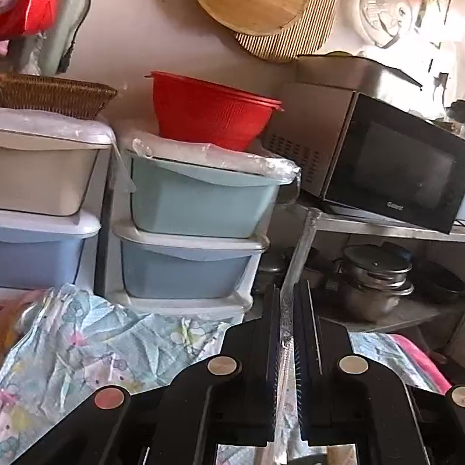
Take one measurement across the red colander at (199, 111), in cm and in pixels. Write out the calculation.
Real size ≈ 23.8 cm
Edges: (152, 102), (266, 125)
Size in the image = √((266 - 152)² + (125 - 102)²) = 116 px
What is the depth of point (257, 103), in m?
0.670
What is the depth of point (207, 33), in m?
0.861
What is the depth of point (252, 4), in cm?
84.3
